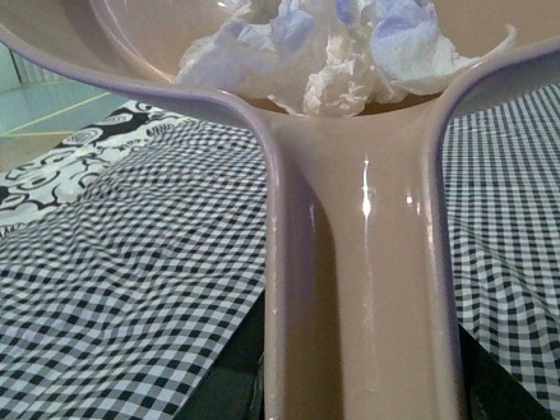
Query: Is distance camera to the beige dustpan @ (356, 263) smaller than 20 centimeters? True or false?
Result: true
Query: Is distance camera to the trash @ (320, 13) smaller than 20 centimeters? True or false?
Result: true
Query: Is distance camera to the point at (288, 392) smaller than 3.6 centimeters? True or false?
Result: false
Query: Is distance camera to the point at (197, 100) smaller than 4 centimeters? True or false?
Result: false
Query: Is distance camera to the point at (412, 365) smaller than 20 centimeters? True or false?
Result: true
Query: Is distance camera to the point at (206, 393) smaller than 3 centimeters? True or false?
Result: false
